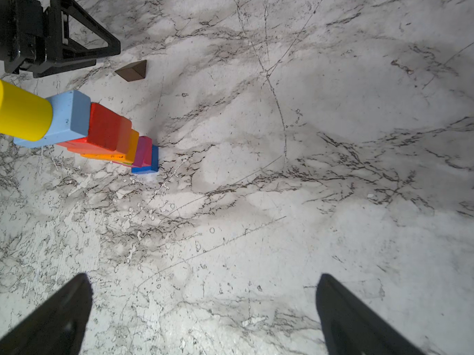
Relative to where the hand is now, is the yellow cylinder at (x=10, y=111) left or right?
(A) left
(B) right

(A) left

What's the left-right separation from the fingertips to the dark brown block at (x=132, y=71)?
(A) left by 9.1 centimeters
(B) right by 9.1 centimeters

(A) left by 9.1 centimeters

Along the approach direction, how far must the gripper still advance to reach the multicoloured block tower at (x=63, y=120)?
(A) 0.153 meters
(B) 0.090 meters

(B) 0.090 meters

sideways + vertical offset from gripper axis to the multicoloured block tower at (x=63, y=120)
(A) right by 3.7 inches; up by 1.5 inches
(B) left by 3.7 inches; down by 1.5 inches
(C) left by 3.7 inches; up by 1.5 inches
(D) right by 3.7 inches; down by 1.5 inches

(C) left by 3.7 inches; up by 1.5 inches

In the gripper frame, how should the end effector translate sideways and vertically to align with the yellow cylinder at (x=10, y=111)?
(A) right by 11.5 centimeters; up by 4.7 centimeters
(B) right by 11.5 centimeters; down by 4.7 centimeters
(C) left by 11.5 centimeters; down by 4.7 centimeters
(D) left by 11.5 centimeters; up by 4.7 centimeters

(D) left by 11.5 centimeters; up by 4.7 centimeters

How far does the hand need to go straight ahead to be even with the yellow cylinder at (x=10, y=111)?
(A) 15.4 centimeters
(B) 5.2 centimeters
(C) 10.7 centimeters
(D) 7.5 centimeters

(D) 7.5 centimeters

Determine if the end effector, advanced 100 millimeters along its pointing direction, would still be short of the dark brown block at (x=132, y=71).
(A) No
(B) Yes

(B) Yes

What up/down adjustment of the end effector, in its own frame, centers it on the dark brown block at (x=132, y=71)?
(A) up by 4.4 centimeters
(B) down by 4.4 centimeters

(A) up by 4.4 centimeters

